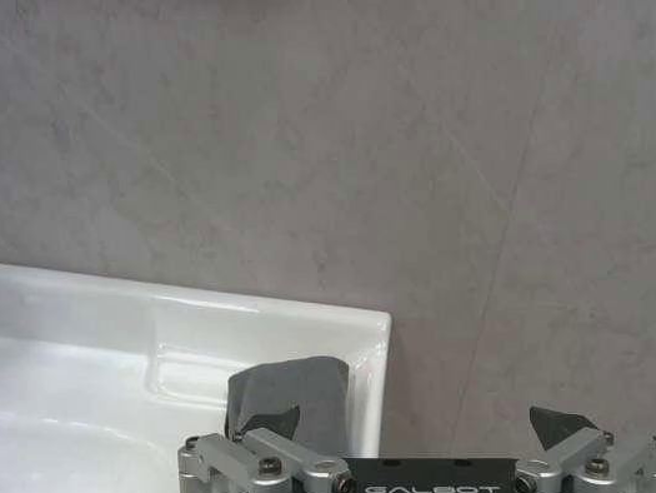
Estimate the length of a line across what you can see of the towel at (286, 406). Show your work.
Real size ≈ 9.6 cm
Edges: (228, 406), (346, 406)
Size in pixels = 346 - 228 = 118 px
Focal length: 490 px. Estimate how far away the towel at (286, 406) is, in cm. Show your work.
Distance = focal length · real size / size in pixels = 490 · 9.6 / 118 = 39.9 cm
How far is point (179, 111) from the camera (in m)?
0.389
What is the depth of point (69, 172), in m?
0.417
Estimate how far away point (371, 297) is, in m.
0.470
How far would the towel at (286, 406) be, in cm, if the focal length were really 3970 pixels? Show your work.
Distance = focal length · real size / size in pixels = 3970 · 9.6 / 118 = 323.0 cm
